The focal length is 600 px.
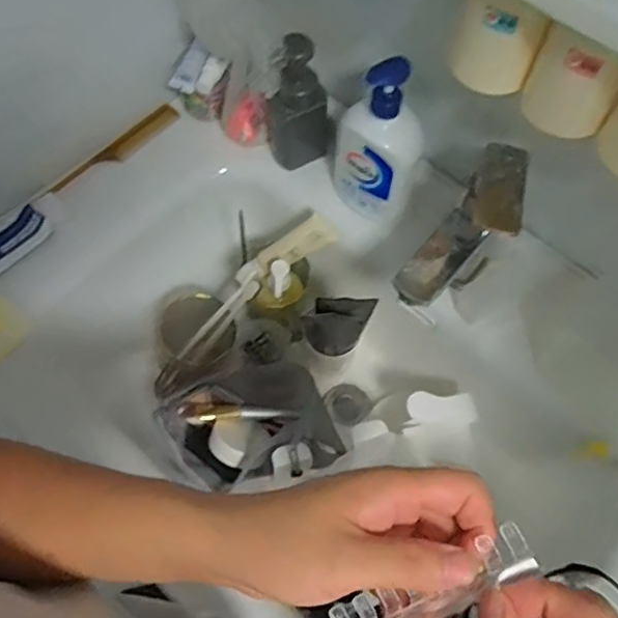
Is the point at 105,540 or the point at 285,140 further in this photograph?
the point at 285,140

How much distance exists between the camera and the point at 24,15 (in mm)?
551

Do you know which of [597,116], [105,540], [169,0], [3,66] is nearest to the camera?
[105,540]

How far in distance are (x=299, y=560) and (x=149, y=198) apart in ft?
1.750

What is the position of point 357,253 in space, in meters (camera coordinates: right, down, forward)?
(0.055, -0.064, 0.685)

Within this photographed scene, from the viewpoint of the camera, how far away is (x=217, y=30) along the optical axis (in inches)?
22.14

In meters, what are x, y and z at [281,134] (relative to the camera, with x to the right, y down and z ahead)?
(-0.031, -0.201, 0.691)

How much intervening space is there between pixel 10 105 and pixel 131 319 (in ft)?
0.854

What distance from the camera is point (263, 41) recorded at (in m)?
0.584

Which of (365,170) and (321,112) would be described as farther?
(321,112)

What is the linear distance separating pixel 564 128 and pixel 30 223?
1.709 feet

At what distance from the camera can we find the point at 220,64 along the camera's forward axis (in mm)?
655

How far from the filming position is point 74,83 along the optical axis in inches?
25.45

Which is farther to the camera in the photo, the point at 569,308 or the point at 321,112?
the point at 321,112

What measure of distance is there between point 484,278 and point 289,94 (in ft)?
0.932

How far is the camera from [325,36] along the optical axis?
0.590m

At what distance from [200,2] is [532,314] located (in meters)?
0.440

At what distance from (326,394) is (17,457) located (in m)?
0.464

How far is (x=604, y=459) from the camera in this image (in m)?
0.580

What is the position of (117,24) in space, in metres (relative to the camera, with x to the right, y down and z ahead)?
(-0.198, -0.294, 0.625)

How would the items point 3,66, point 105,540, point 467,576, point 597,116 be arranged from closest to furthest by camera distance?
point 467,576 < point 105,540 < point 597,116 < point 3,66

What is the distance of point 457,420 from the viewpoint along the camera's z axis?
63.4 centimetres

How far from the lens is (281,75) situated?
0.606 m
